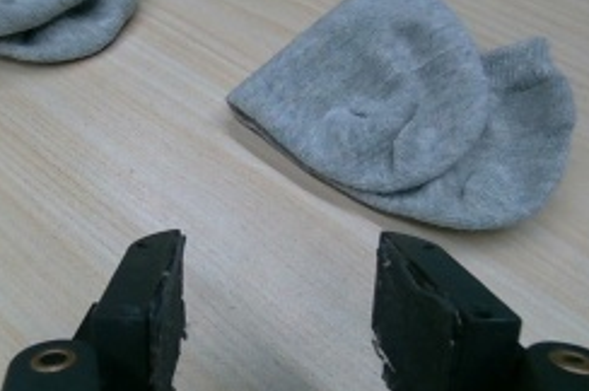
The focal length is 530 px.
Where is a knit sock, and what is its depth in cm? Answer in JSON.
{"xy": [496, 187], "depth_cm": 15.3}
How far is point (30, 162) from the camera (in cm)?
16.3
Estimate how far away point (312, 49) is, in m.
0.17
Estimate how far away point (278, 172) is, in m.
0.16
